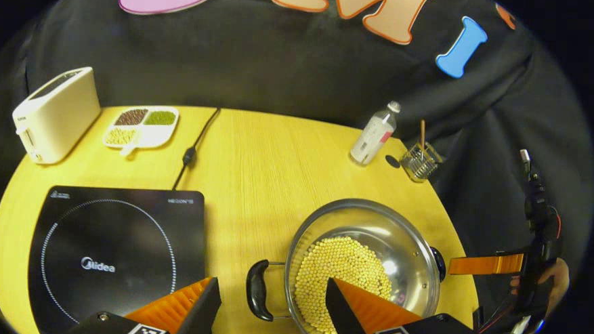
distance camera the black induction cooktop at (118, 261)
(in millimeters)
156 millimeters
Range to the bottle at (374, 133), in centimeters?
43.0 centimeters
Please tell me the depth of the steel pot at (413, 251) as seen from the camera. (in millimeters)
283 millimeters
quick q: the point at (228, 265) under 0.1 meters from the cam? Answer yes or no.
No
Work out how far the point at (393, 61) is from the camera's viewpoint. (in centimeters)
46.6 centimeters
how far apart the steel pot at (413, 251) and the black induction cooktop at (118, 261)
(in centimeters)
40.7 centimeters
